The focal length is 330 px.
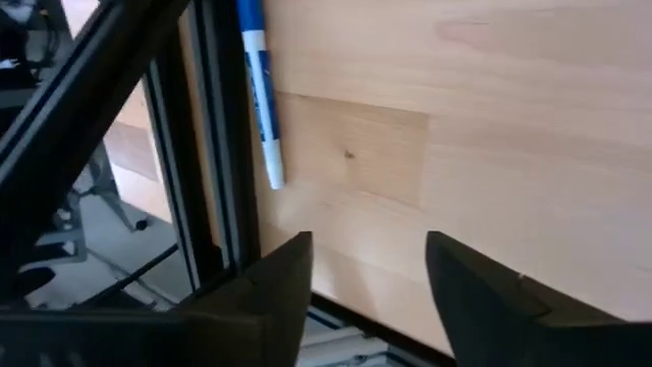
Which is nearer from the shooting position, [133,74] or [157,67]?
[133,74]

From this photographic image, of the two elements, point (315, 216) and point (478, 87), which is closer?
point (478, 87)

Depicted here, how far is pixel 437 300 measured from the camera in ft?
0.292

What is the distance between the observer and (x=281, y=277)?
0.078 m

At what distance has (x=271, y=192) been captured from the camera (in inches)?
8.56

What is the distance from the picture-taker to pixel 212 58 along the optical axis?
0.576ft

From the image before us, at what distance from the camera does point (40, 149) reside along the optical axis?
117 mm

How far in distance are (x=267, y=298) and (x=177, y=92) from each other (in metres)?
0.193

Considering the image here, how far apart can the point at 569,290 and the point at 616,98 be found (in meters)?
0.081

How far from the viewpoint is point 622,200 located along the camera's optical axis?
4.70 inches

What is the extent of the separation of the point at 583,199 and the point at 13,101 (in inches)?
59.26

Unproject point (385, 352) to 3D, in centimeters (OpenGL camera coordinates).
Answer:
(3.6, -10.5, -20.9)

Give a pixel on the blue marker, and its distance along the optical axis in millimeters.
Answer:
(259, 97), 182 millimeters

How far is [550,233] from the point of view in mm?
137

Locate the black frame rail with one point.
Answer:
[209,153]

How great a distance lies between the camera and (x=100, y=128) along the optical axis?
0.132 m

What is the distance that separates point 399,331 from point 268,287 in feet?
0.527

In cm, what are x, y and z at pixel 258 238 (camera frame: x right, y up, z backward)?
(-5.2, -3.7, -24.1)
